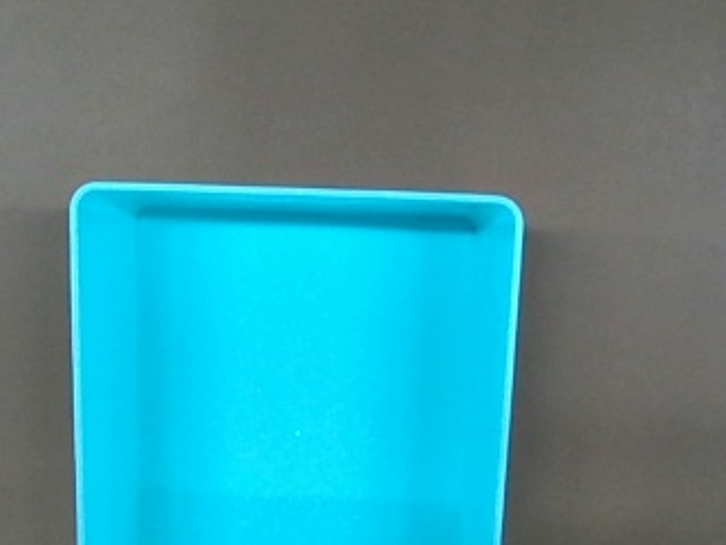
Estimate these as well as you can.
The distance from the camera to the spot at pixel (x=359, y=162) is 0.564 m.
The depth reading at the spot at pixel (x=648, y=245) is 0.568 m.
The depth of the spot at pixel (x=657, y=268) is 0.569 m.
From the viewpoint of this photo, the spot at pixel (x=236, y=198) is 0.491 m away.
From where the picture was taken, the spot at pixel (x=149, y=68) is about 0.560 m away.
